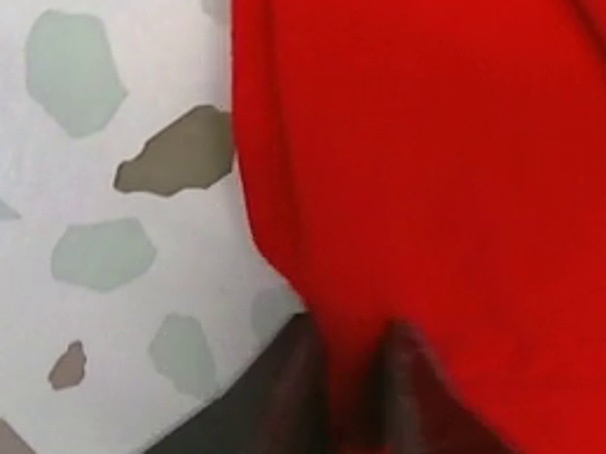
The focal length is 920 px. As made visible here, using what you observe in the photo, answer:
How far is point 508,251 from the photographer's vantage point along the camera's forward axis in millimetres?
149

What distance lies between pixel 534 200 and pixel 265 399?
6.3cm

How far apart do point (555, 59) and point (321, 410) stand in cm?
6.6

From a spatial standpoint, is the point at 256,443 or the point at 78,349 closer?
the point at 256,443

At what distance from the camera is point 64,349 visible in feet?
0.489

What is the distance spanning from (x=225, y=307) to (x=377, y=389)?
0.094 ft

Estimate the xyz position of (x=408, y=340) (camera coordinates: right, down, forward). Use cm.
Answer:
(1.5, 1.6, 13.1)

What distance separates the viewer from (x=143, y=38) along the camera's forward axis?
0.450ft

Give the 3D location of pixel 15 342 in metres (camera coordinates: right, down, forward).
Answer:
(-0.044, 0.018, 0.148)

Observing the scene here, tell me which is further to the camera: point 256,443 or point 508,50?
point 508,50

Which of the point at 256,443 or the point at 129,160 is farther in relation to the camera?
the point at 129,160

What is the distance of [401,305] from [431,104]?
0.033 m

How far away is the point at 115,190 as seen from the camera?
14.3 centimetres

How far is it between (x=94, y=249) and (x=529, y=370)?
75 millimetres

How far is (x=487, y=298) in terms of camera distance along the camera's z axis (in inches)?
5.95

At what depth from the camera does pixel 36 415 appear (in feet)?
0.498

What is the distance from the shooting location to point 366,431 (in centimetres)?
15.4

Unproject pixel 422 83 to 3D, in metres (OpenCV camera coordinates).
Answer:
(0.019, -0.022, 0.141)

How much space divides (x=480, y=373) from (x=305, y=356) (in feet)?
0.141

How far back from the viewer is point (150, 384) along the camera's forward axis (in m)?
0.152

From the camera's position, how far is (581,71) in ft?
0.468
